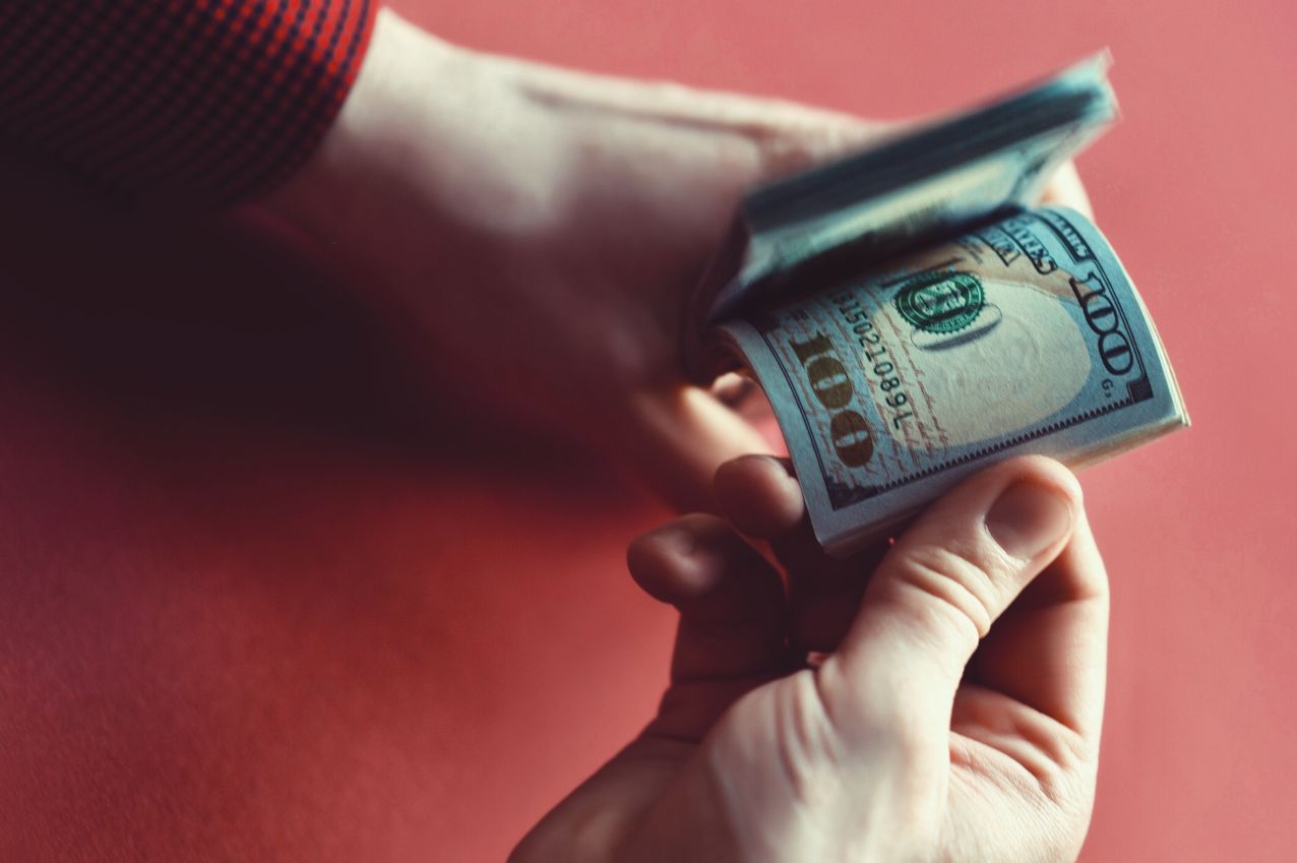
Prompt: How far should the jaws open to grab the folded banknote near (x=935, y=312)? Measure in inches. Just the number.
Response: 2.7

Prompt: How far off is the folded banknote near (x=935, y=312) from whoever took this picture? Measure in inches. Just the number.
Response: 9.4

